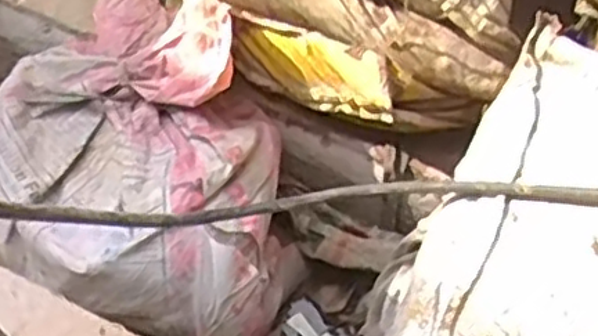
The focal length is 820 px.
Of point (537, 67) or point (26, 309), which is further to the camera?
point (26, 309)

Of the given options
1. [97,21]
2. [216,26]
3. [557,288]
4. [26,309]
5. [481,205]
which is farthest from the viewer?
[97,21]

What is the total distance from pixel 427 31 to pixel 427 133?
0.461 ft

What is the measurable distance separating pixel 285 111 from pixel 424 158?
157 mm

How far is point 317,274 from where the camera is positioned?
0.956 meters

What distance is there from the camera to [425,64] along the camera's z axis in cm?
78.1

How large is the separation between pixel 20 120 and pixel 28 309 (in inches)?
9.27

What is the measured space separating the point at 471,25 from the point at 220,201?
28.5 cm

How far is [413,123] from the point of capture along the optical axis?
0.811m

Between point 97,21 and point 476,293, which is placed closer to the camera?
point 476,293

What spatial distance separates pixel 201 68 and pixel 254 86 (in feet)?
0.261

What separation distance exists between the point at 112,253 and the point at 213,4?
0.874 ft

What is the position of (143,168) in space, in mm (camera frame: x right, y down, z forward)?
(-162, 0, 849)

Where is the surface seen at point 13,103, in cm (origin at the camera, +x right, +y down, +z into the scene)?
(-31.1, -7.1, 87.8)

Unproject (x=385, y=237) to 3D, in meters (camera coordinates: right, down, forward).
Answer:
(0.094, 0.075, 0.906)

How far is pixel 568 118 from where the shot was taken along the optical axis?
671 millimetres

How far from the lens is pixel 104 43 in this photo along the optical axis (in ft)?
3.086

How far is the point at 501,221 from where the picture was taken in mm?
615

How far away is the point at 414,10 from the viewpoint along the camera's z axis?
2.445 ft

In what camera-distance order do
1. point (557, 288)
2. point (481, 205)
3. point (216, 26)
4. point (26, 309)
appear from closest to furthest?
point (557, 288)
point (481, 205)
point (26, 309)
point (216, 26)

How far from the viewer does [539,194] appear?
0.611 meters

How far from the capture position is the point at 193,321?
80.0cm

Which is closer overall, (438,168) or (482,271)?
(482,271)
